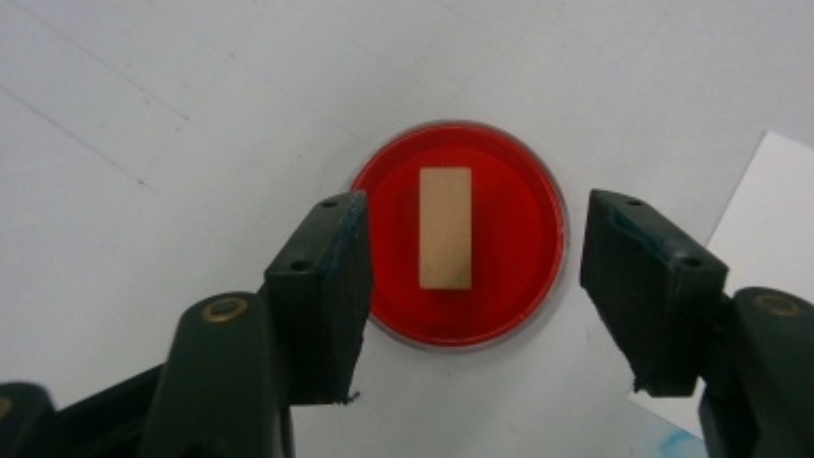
The distance from the red dish at (453, 319) to the wooden block at (446, 185) is 48 mm.
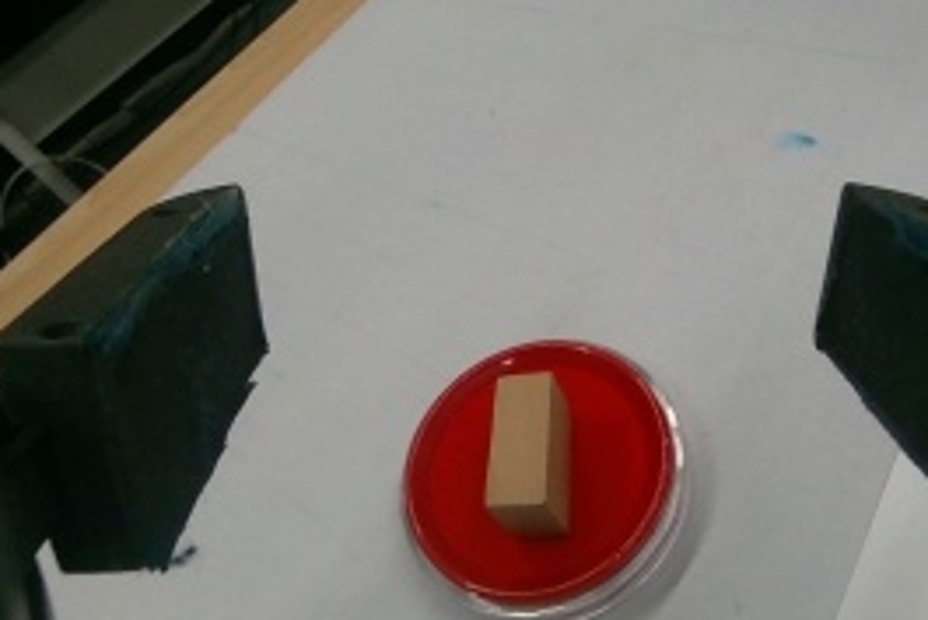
The distance from the small wooden block at (530, 422) to the red ink dish at (541, 583) is 40 mm.
